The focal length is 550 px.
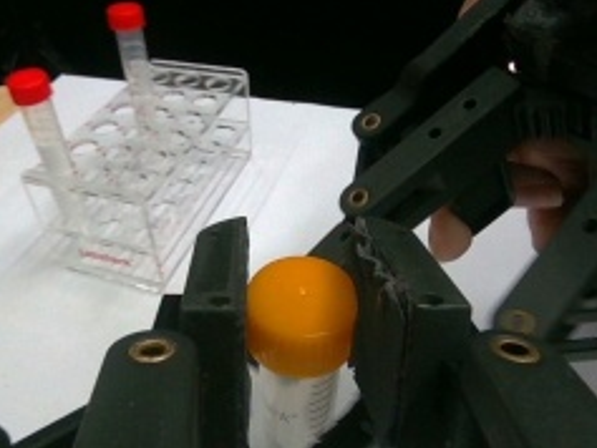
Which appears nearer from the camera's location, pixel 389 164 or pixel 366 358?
pixel 366 358

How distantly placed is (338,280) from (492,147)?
0.071 metres

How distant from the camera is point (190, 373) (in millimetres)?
65

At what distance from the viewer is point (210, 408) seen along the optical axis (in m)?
0.080

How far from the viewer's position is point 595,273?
10.8 centimetres

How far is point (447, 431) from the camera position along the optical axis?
81mm

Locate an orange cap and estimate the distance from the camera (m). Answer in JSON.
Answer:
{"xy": [301, 315], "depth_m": 0.094}

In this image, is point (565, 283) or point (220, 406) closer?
point (220, 406)

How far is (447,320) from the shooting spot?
75mm

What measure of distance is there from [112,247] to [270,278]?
267 mm

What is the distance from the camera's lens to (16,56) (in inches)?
51.96

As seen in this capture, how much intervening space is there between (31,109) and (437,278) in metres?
0.254

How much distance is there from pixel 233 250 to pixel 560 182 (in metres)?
0.115

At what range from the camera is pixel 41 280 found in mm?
333

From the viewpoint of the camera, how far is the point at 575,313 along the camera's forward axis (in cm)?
10.7

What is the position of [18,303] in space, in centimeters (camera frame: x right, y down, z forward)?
(-17.1, 4.9, 31.8)

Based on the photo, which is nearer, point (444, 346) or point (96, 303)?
point (444, 346)

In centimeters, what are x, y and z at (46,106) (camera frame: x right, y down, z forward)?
(-13.1, -6.1, 27.5)
